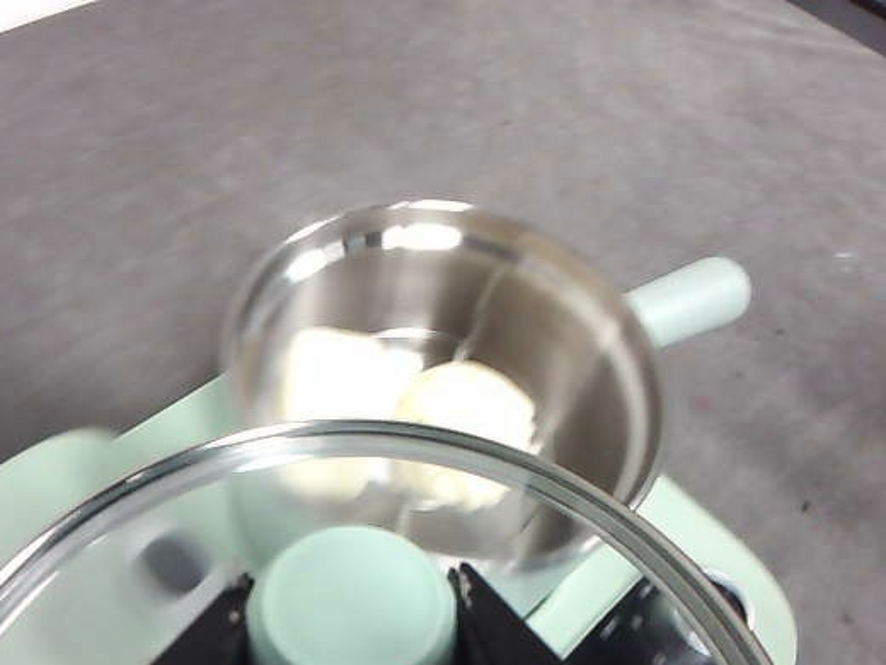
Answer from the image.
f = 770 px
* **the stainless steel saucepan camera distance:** 32 cm
